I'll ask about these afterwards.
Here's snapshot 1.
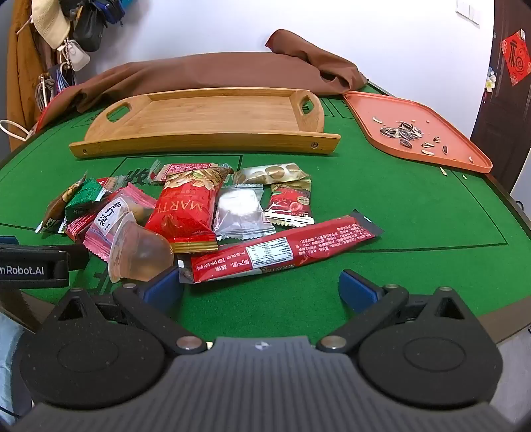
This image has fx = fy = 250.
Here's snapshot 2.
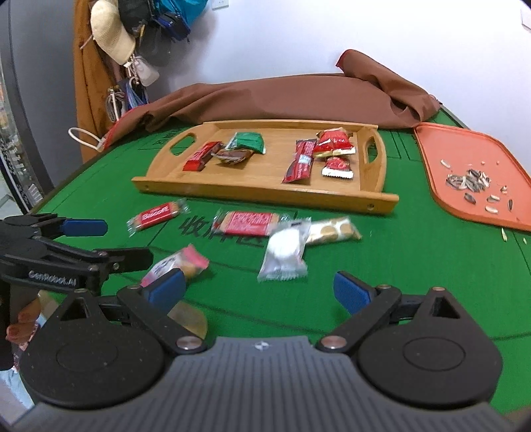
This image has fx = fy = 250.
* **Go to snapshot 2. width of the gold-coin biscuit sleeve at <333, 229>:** 0.024 metres
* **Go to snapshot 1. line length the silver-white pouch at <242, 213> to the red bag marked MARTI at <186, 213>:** 0.043 metres
